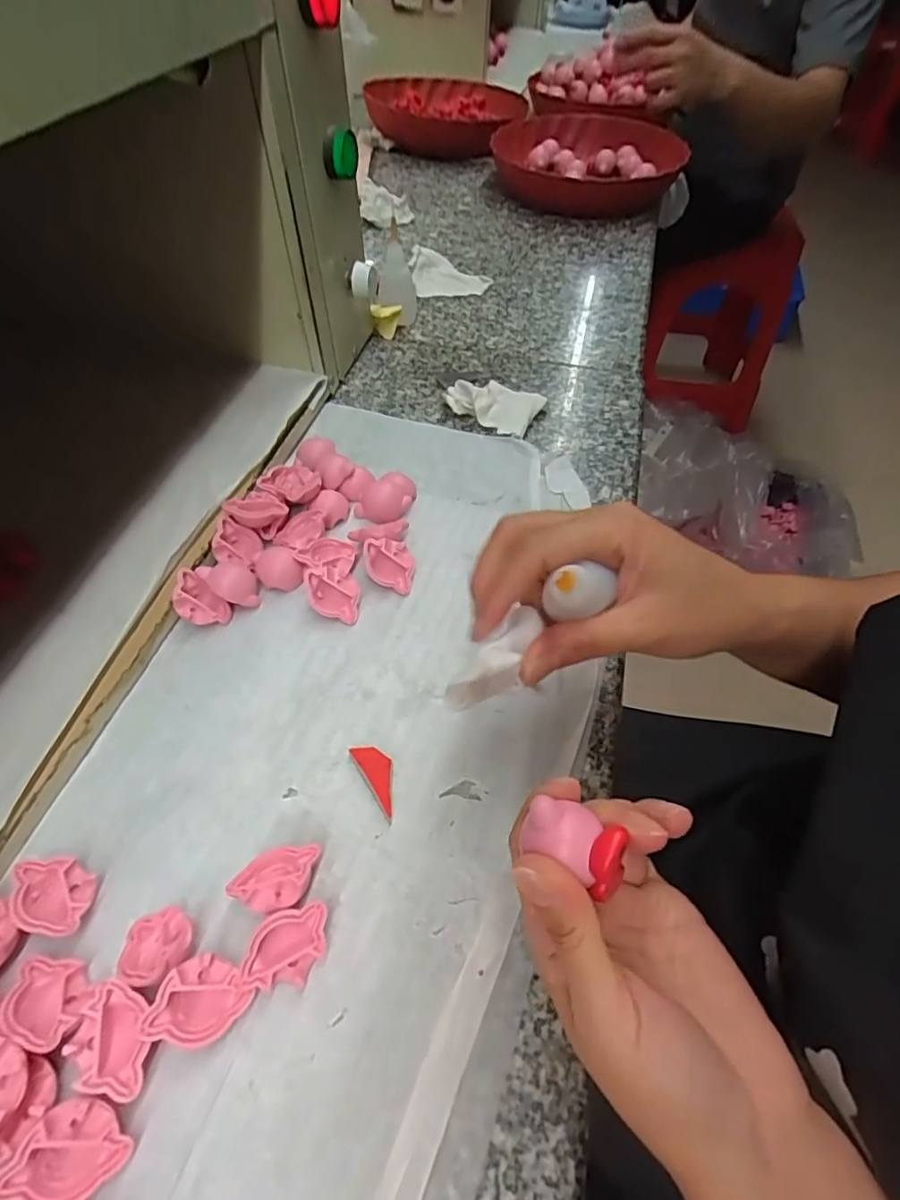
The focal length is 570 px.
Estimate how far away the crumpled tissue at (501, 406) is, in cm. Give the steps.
Endpoints: (445, 392), (534, 419)
True size ≈ 7.4 cm
Apparent size = √((534 − 445)² + (419 − 392)²) = 93 px
Depth = focal length × true size ÷ apparent size = 570 × 7.4 ÷ 93 = 45.4 cm
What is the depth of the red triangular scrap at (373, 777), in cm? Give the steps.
Endpoints: (350, 747), (391, 819)
True size ≈ 4.0 cm
Apparent size = √((391 − 350)² + (819 − 747)²) = 83 px
Depth = focal length × true size ÷ apparent size = 570 × 4.0 ÷ 83 = 27.5 cm
